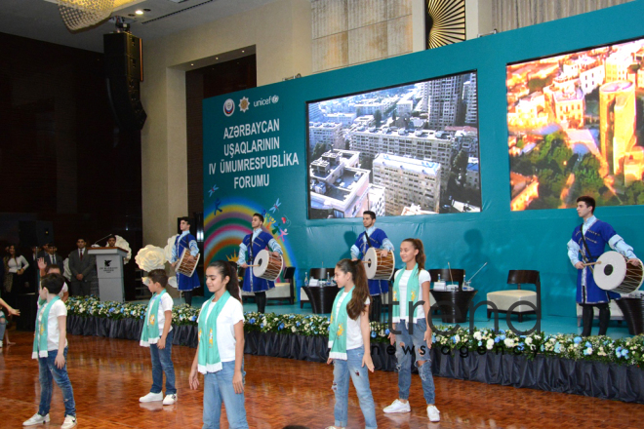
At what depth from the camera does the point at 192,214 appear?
16.1 m

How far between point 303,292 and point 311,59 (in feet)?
17.5

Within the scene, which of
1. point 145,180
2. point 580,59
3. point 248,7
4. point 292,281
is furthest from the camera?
point 145,180

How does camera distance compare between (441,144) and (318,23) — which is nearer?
(441,144)

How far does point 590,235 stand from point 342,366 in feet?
11.4

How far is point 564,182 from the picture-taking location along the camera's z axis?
27.4 feet

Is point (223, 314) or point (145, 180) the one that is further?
point (145, 180)

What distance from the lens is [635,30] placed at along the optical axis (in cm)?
773

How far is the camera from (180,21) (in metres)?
14.7

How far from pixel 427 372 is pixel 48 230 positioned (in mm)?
9547

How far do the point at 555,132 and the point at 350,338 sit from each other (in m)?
5.59

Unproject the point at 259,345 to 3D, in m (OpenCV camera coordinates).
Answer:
(-0.84, 1.76, 8.18)

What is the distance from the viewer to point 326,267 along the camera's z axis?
1111 centimetres

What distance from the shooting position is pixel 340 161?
36.1 feet

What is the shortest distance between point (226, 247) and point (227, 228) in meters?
0.41

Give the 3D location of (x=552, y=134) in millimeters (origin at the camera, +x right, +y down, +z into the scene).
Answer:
(3209, -1119, 8477)

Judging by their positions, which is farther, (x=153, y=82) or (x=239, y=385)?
(x=153, y=82)

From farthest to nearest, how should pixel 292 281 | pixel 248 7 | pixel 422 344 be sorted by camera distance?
pixel 248 7, pixel 292 281, pixel 422 344

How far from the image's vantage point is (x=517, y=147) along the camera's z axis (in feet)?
28.9

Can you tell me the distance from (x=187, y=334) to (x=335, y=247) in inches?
129

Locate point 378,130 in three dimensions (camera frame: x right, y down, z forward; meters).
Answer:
(0.96, -1.44, 10.39)

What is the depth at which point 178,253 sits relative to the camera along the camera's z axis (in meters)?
9.59

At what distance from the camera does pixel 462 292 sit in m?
8.33
